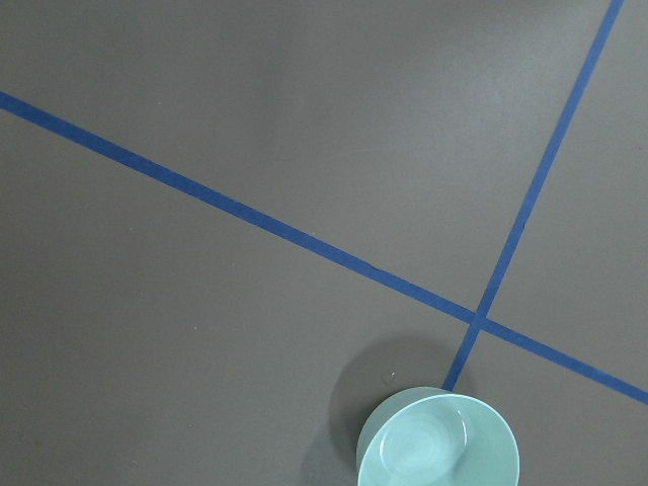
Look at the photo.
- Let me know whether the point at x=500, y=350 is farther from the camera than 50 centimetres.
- No.
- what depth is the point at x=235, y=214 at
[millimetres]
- 330 millimetres.
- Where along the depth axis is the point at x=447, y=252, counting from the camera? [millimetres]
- 360 millimetres.
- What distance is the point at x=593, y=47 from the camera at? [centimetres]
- 36.9 centimetres.
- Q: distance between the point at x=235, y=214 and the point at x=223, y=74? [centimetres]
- 9.6 centimetres.
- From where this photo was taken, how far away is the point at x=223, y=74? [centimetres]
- 32.2 centimetres.
